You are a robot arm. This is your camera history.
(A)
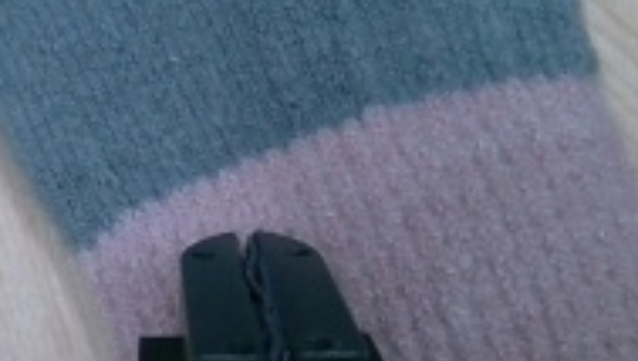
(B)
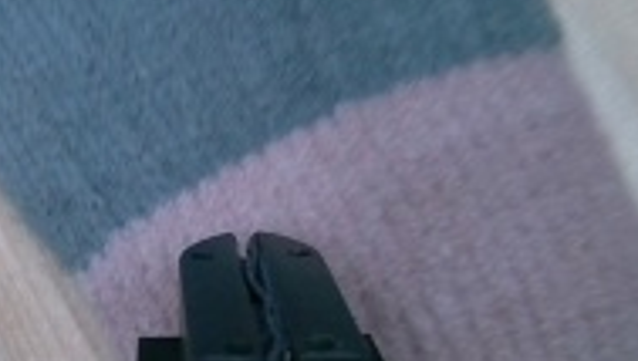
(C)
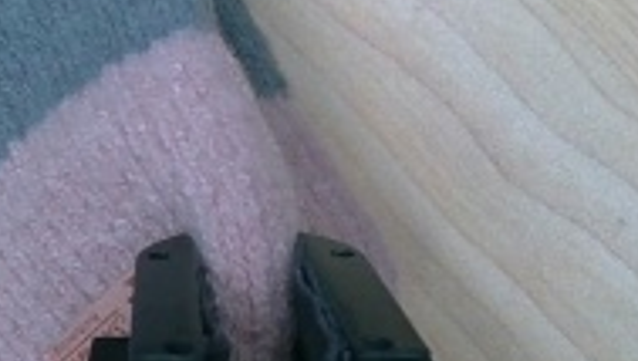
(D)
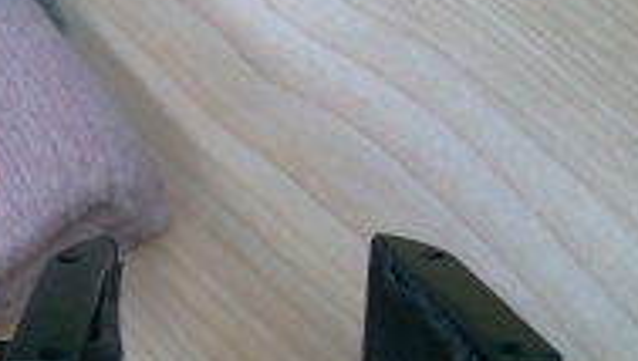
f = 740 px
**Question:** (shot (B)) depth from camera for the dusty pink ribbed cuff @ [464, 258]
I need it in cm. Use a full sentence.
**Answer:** Seen from the camera, the dusty pink ribbed cuff @ [464, 258] lies at a depth of 10.3 centimetres.

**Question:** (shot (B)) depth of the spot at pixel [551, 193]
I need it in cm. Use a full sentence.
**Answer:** The spot at pixel [551, 193] has a depth from the camera of 12.8 centimetres.

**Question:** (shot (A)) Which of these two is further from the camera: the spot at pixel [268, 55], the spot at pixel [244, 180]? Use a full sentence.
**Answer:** Comparing the spot at pixel [268, 55] with the spot at pixel [244, 180], the object at greater depth is the spot at pixel [268, 55].

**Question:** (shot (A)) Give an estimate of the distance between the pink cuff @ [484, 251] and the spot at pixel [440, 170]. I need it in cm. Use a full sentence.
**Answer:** A straight line from the pink cuff @ [484, 251] to the spot at pixel [440, 170] would be 1.3 centimetres long.

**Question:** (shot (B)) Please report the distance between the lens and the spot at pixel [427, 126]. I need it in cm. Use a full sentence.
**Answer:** The distance between the lens and the spot at pixel [427, 126] is 12.9 centimetres.

